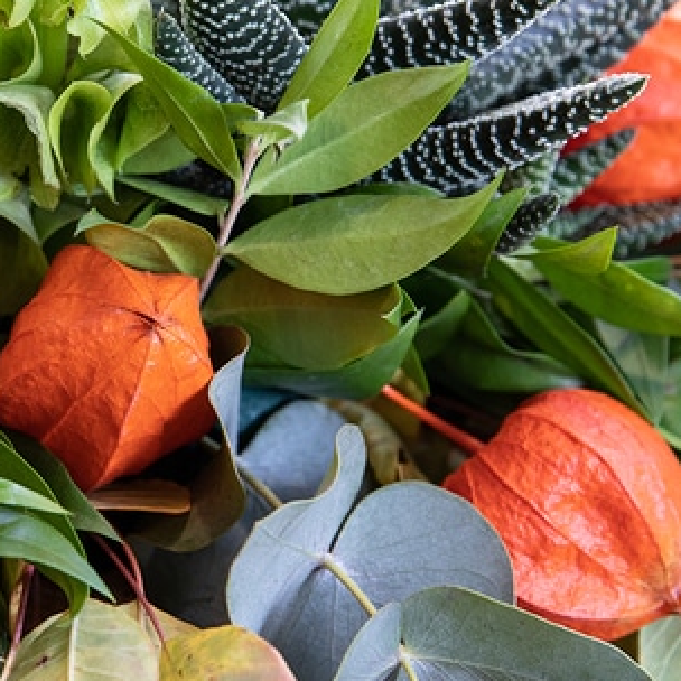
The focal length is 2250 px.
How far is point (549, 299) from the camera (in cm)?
44.9
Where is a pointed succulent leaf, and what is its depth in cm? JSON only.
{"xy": [610, 12], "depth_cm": 45.1}
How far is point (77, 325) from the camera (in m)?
0.41
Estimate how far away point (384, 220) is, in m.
0.40
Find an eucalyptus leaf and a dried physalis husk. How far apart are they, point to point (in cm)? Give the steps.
Eucalyptus leaf: at (518, 677), depth ≈ 40.8 cm
Dried physalis husk: at (588, 511), depth ≈ 42.9 cm
Difference across the image ≈ 3.3 cm
Depth difference = 42.9 − 40.8 = 2.1 cm
Straight-line distance = √(difference across the image² + depth difference²) = √(3.3² + 2.1²) = 3.9 cm
